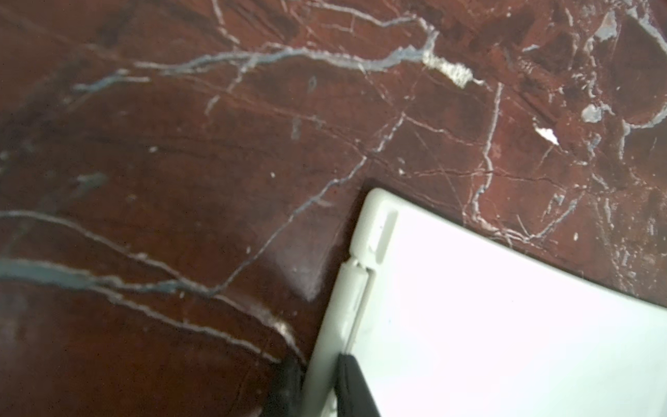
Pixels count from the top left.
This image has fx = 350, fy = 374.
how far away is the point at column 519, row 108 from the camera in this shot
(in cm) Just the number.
12.2
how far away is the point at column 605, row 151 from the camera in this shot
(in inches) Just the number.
6.0
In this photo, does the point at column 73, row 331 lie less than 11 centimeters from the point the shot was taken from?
Yes.
